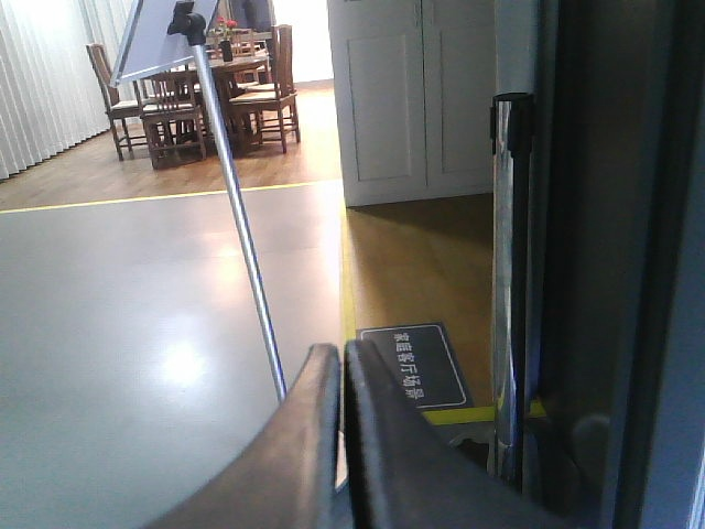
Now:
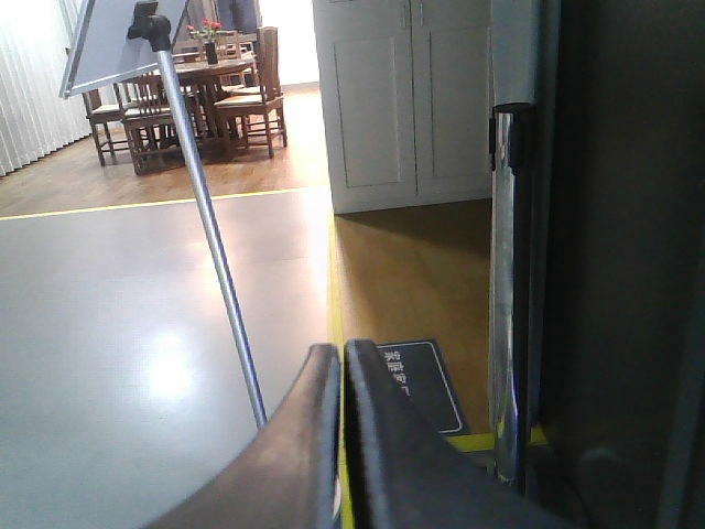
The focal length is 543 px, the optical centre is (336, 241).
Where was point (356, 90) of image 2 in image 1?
[368, 87]
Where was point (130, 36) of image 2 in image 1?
[170, 32]
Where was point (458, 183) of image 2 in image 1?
[467, 178]
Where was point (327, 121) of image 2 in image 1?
[340, 117]
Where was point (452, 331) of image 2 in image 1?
[458, 315]
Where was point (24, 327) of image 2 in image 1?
[51, 310]
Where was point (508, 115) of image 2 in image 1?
[507, 103]
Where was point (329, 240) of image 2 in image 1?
[341, 231]
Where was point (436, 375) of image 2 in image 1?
[443, 355]
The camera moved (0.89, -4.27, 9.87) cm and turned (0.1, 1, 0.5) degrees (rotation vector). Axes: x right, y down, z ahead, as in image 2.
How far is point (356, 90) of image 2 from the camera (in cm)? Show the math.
Same point in image 1: (368, 87)
Lens distortion: small
Without the rotation = (368, 87) rotated by (-0.1, -1, -0.5) degrees = (357, 88)
Disparity in y = 88 - 90 = -2 px, too small to triangulate
Depth ≈ 298.3 cm
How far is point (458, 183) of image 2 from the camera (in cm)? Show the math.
Same point in image 1: (467, 178)
Lens distortion: small
Without the rotation = (467, 178) rotated by (-0.1, -1, -0.5) degrees = (456, 178)
Disparity in y = 178 - 183 = -5 px, too small to triangulate
Depth ≈ 321.5 cm
